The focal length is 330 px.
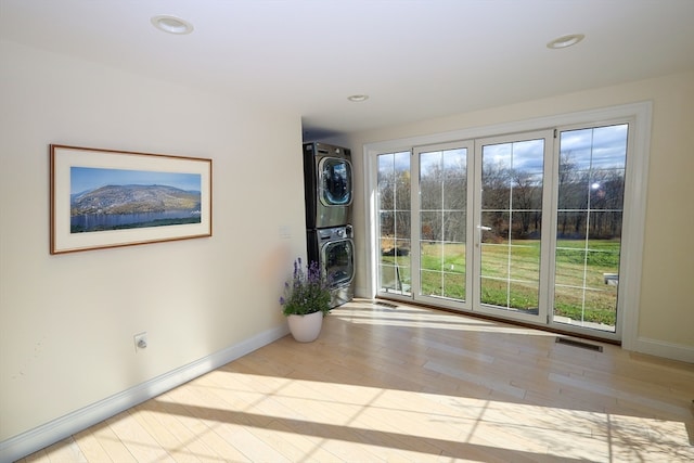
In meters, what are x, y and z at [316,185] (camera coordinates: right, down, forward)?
(-0.36, -0.52, 3.85)

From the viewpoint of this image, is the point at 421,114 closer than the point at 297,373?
No

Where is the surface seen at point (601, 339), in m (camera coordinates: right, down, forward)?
(2.39, 1.02, 3.14)

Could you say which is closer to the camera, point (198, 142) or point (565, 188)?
point (198, 142)

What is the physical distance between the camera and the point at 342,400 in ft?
7.59

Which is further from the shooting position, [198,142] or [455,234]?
[455,234]

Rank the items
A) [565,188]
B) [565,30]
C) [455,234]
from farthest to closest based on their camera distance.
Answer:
1. [455,234]
2. [565,188]
3. [565,30]

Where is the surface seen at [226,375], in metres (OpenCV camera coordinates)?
(-0.97, 1.16, 2.69)

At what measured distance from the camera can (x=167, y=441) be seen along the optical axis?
1949mm

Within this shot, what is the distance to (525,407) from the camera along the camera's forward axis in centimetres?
219

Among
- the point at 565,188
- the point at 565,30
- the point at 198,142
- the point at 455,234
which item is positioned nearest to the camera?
the point at 565,30

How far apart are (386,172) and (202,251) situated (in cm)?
261

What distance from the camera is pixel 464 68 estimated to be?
7.66ft

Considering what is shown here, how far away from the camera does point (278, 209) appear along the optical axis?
3350 millimetres

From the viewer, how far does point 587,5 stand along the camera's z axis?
5.21ft

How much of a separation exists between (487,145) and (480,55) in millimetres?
1660

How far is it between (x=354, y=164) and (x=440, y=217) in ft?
4.57

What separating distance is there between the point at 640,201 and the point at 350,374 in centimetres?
279

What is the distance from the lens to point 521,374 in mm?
2586

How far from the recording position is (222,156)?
2805 millimetres

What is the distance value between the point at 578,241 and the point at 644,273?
55 centimetres

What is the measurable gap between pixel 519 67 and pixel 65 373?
3.54 m

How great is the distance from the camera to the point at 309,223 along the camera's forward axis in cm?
394
